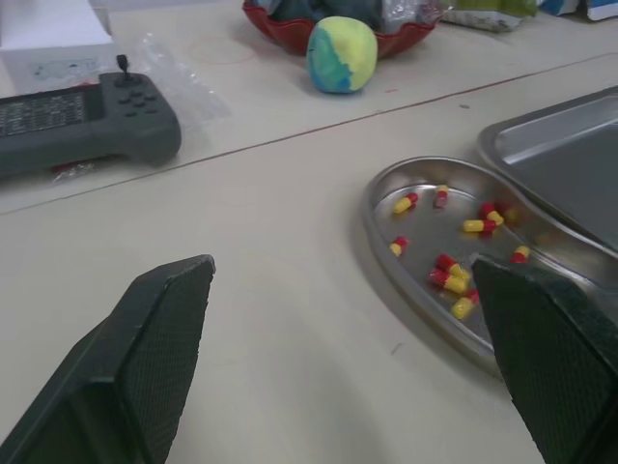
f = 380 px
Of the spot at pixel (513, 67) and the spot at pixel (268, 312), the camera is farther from the spot at pixel (513, 67).
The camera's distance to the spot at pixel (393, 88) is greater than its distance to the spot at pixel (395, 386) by 220 millimeters.
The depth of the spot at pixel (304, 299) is 198 millimeters.
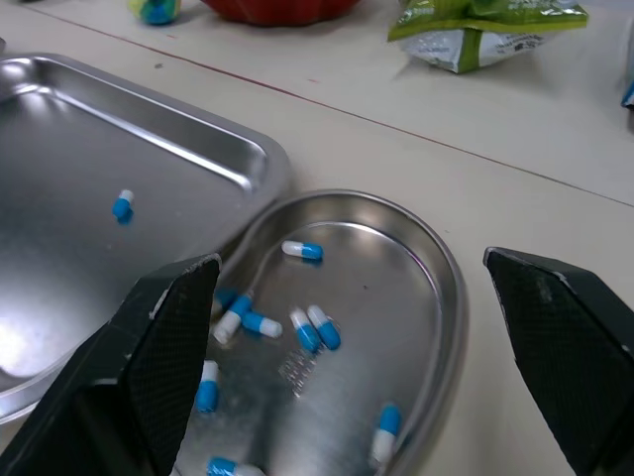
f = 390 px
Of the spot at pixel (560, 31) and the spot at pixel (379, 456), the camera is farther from the spot at pixel (560, 31).
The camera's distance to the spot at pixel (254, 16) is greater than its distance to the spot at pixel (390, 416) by 261 millimeters.
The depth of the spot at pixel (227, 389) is 160 millimeters.
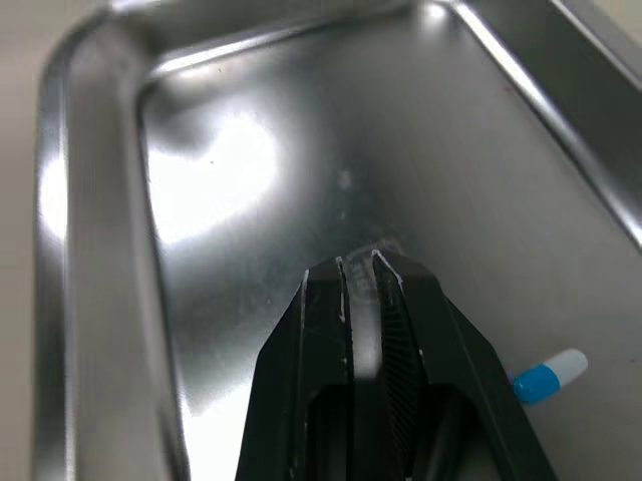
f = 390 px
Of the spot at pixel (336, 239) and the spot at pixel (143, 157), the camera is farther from the spot at pixel (143, 157).
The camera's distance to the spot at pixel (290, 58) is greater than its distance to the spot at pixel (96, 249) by 56 millimeters.
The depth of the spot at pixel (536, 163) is 143 millimeters.
